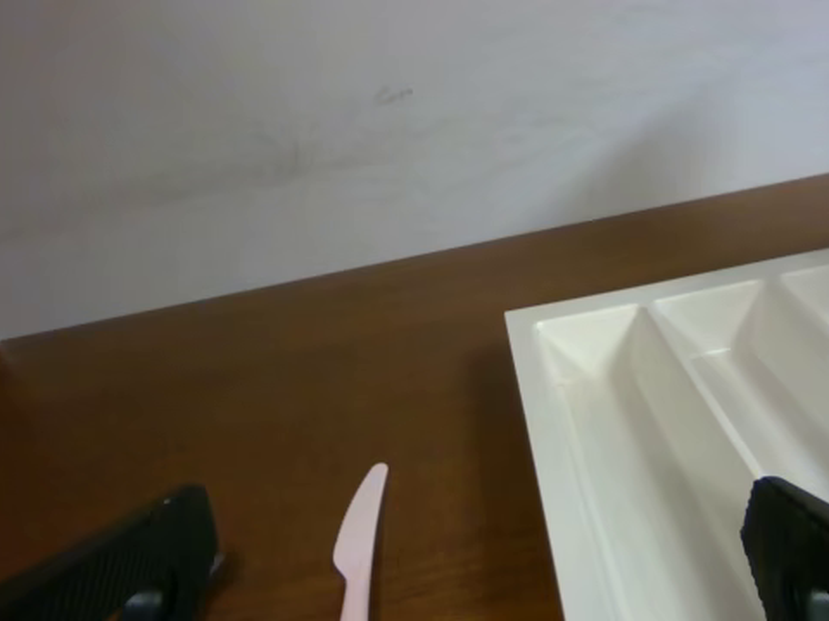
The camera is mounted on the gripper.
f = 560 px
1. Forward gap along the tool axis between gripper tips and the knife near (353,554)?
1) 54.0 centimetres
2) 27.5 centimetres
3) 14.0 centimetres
3)
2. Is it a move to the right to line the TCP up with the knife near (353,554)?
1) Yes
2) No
2)
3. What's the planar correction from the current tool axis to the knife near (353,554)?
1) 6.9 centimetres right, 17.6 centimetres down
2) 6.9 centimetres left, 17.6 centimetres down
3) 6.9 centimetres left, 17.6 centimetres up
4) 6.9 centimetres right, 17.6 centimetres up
2)
